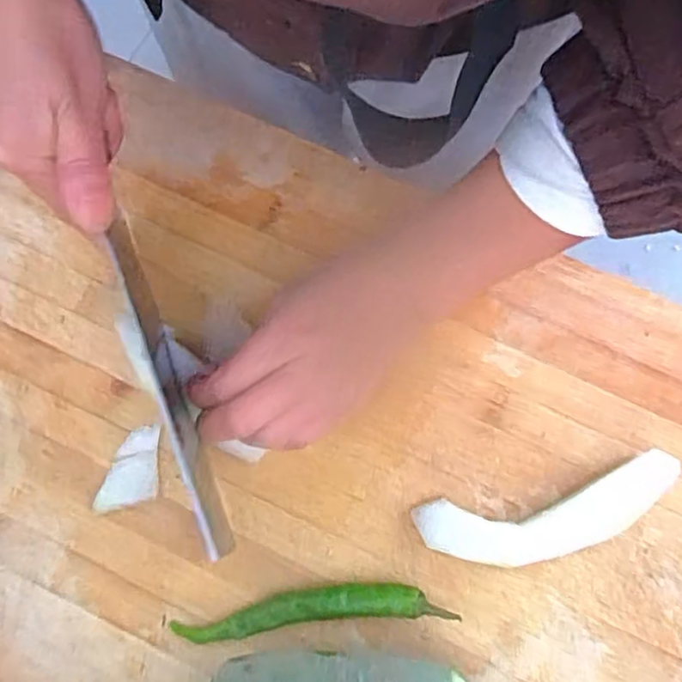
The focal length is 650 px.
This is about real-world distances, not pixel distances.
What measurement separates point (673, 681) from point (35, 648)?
317 millimetres

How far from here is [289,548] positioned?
335 millimetres

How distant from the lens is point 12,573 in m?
0.33

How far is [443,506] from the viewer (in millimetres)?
332

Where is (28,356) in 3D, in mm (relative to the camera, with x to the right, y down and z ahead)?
(-169, 9, 353)

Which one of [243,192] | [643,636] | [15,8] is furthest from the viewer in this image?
[243,192]

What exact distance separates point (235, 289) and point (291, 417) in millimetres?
99

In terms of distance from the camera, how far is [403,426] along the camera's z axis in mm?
349

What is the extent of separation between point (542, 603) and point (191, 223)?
0.905 feet

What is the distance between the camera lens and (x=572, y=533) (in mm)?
308

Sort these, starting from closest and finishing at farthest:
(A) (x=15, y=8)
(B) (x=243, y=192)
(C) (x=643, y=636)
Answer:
(A) (x=15, y=8) < (C) (x=643, y=636) < (B) (x=243, y=192)

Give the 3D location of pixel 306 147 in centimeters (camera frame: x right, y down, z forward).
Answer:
(-2.0, -11.4, 38.1)

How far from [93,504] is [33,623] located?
64mm

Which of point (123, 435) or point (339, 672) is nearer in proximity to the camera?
point (339, 672)

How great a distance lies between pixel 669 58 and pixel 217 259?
0.24 meters

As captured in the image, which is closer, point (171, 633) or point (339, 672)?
point (339, 672)

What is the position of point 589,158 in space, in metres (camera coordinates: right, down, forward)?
(0.093, -0.068, 0.244)

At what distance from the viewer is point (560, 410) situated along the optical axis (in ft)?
1.14

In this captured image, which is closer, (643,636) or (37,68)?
(37,68)

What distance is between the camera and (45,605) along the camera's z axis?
0.33m

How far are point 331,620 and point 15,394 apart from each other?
20.5cm

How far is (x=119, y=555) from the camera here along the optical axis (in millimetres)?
334

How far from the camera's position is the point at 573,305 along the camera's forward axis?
35.6 cm
